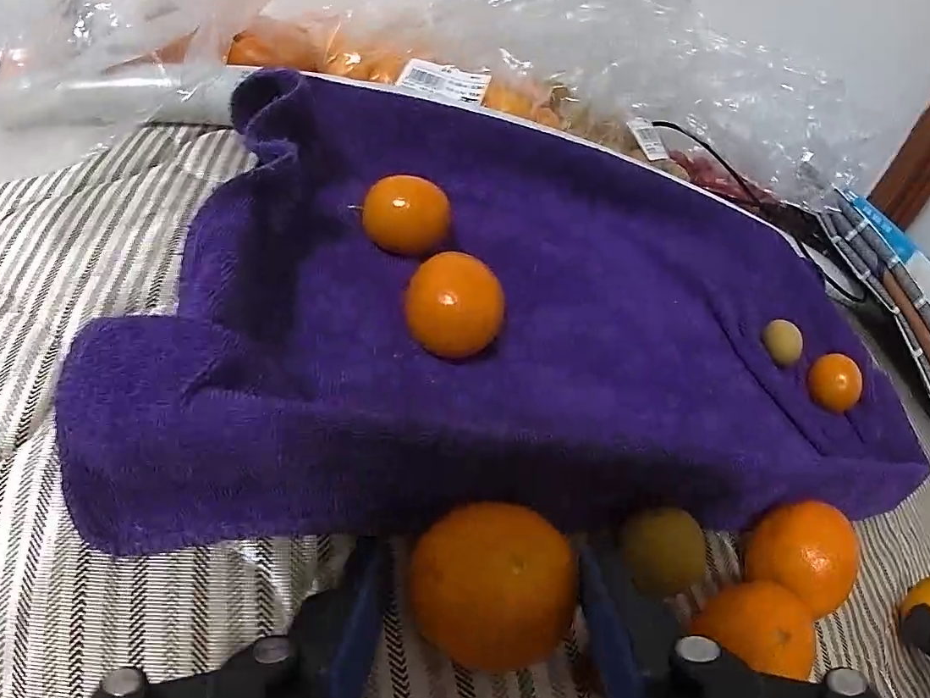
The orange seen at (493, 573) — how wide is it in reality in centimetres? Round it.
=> 4
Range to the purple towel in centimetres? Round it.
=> 10
